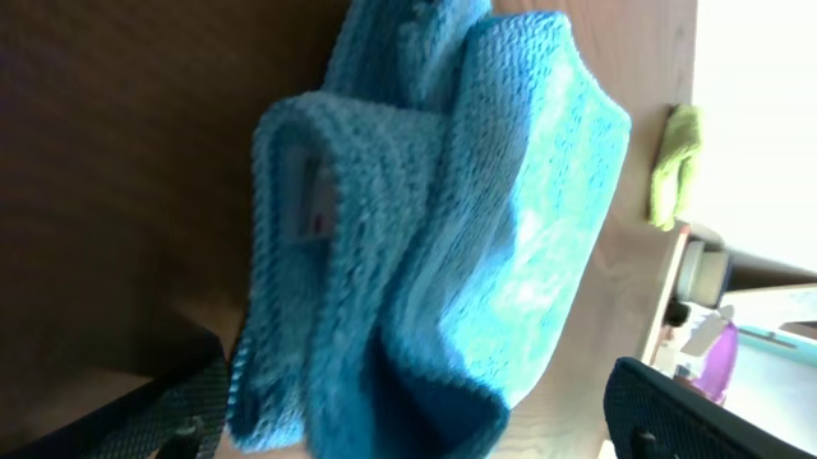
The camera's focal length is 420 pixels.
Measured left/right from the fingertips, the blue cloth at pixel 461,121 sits twelve millimetres to the right.
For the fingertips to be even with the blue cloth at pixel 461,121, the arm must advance twenty-two millimetres.
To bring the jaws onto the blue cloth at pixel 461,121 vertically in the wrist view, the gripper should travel fifty-three millimetres up.
